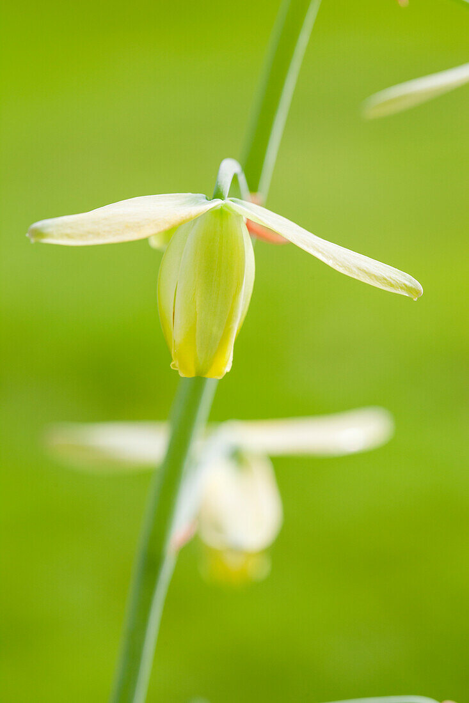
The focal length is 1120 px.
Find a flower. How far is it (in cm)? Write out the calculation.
Position in the image: (208, 262)
Edges: (28, 232), (417, 296)
Apparent size = sqrt((417 - 28)^2 + (296 - 232)^2) = 394 px
Real size ≈ 4.5 cm
Distance from the camera = focal length * real size / apparent size = 1120 * 4.5 / 394 = 12.8 cm
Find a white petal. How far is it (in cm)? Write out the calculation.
Position in the image: (331, 252)
Edges: (228, 200), (420, 294)
Apparent size = sqrt((420 - 228)^2 + (294 - 200)^2) = 214 px
Real size ≈ 2.3 cm
Distance from the camera = focal length * real size / apparent size = 1120 * 2.3 / 214 = 12.0 cm
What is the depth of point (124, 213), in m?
0.119
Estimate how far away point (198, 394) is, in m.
0.156
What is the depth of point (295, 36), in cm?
14.4
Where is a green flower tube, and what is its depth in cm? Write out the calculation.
Position in the image: (205, 292)
Edges: (194, 374), (217, 208)
Apparent size = sqrt((217 - 194)^2 + (374 - 208)^2) = 168 px
Real size ≈ 1.9 cm
Distance from the camera = focal length * real size / apparent size = 1120 * 1.9 / 168 = 12.7 cm
